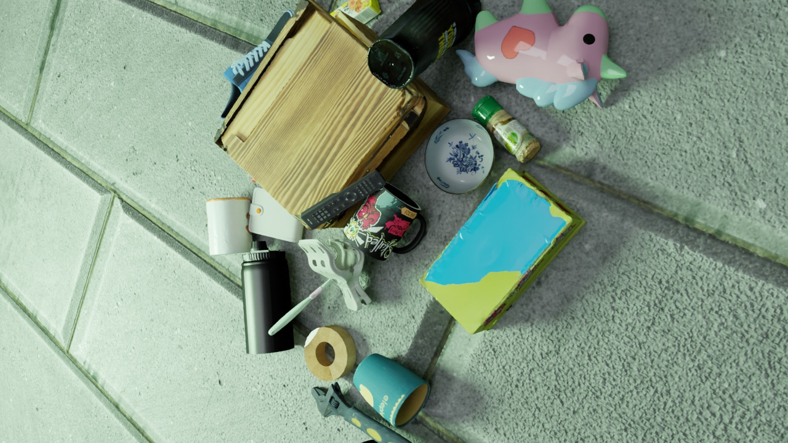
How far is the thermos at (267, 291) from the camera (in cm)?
102.9
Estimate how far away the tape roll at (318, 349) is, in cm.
99.0
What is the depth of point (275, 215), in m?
1.032
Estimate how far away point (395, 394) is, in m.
0.863
